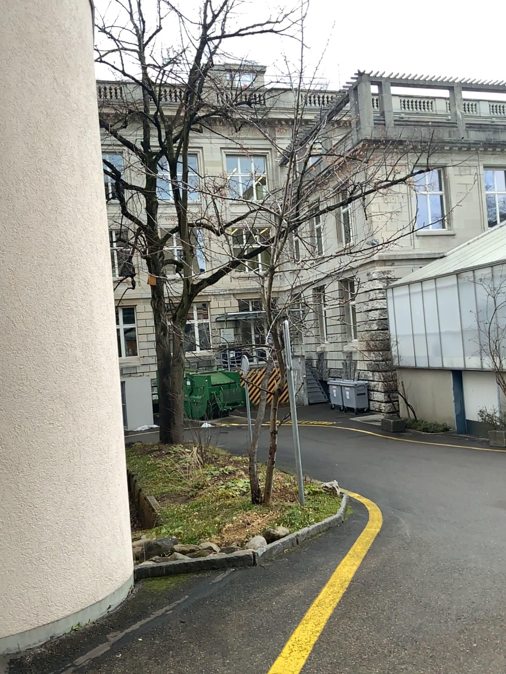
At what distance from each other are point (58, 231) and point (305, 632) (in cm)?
284

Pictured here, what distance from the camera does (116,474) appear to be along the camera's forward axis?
3.92 metres

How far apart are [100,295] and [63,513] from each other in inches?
58.8

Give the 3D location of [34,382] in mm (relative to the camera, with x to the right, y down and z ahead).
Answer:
(-1283, 308, 3307)

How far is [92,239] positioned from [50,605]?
7.64ft

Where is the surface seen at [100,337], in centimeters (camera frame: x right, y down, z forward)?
(-108, 5, 398)

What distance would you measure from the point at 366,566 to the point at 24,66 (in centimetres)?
416

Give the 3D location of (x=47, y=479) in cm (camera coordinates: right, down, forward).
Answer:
(-121, 89, 333)

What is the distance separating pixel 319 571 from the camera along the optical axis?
4223 millimetres

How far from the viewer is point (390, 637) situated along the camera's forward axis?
10.3ft

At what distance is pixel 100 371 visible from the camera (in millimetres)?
3934

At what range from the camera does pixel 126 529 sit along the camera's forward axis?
3.96m

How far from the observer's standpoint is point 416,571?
13.4 ft

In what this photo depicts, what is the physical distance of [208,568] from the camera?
4469 mm

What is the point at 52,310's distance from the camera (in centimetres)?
347

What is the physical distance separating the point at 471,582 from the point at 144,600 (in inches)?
88.3

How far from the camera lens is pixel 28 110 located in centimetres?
343
